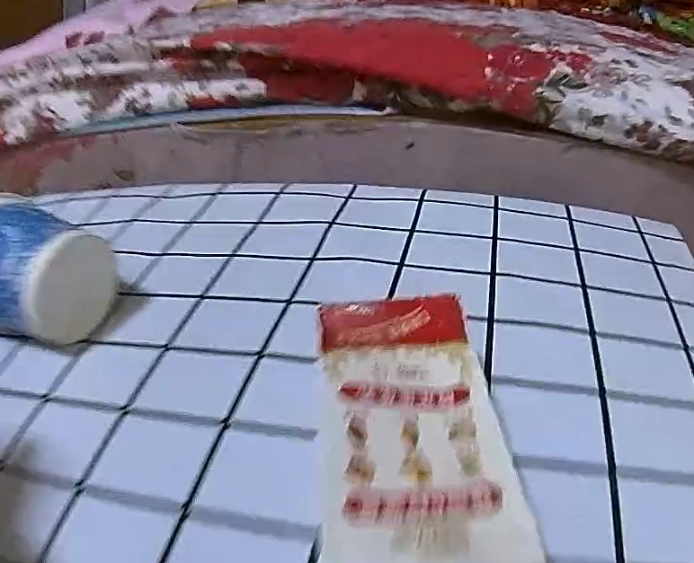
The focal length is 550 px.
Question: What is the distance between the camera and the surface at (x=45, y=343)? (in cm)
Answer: Roughly 24.6 centimetres

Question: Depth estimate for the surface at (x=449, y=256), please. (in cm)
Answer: Roughly 28.1 centimetres

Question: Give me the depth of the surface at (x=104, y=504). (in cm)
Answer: Roughly 16.3 centimetres

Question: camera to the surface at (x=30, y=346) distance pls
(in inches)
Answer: Roughly 9.7 inches

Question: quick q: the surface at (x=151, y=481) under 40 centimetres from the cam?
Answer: Yes

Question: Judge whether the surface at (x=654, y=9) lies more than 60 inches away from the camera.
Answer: No

